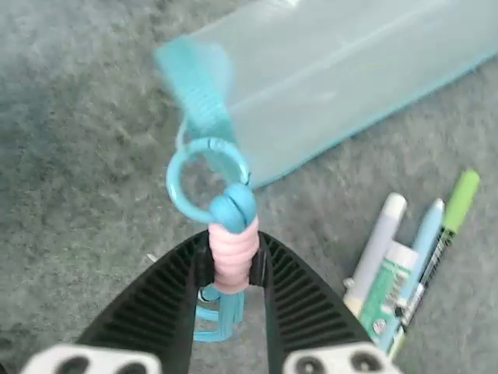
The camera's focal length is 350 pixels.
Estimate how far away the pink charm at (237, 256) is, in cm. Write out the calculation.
Physical span ≈ 1.4 cm
Opposite edges: (213, 259), (254, 254)
Span in the image = √((254 − 213)² + (259 − 254)²) = 41 px
Distance = focal length × physical span / span in the image = 350 × 1.4 / 41 = 12.0 cm
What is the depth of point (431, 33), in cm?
22.9
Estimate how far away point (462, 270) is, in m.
0.248
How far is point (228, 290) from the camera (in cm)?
13.0
